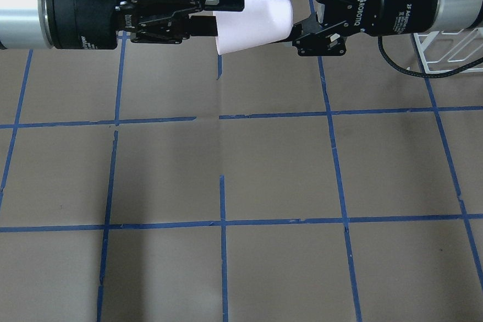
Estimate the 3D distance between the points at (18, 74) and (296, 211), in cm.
74.5
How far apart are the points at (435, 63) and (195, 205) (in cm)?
65.5
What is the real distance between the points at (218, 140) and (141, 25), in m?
0.525
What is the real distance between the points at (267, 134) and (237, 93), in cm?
12.3
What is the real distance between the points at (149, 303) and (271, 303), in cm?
23.1
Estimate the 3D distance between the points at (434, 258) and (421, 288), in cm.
6.4
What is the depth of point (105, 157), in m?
0.862
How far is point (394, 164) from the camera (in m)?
0.815
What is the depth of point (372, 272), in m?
0.733
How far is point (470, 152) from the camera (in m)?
0.819
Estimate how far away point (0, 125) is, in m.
0.906
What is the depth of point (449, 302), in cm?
70.9
